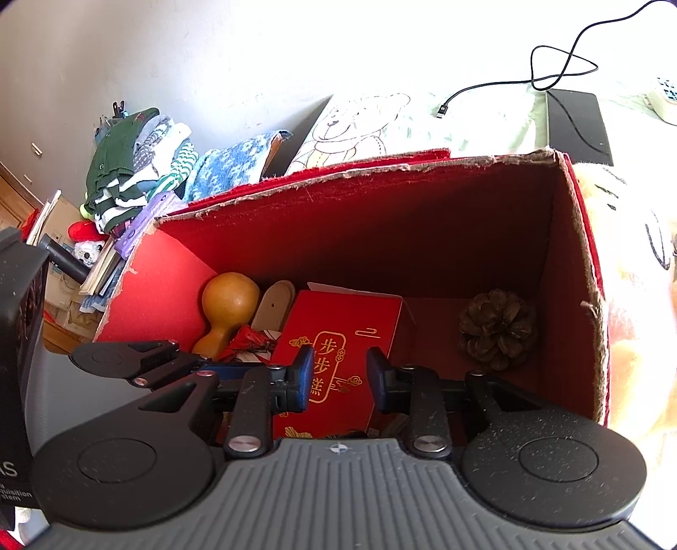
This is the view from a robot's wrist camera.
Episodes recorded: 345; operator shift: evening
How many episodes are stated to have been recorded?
The number of episodes recorded is 345.
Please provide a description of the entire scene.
A black and grey gripper reaches toward an open red cardboard container that holds several small items. Behind it are a pale wall, a pile of folded fabric on the left, and a light printed cloth with a black cable lying across it. A soft, plush-like yellow and orange item is partly visible at the right edge.
Range to the pine cone at [495, 328], in cm? No need to be exact. Just the number.
16
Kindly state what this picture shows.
The picture shows a gripper positioned over an open red container with assorted objects inside.
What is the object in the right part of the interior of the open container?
A brown pine cone.
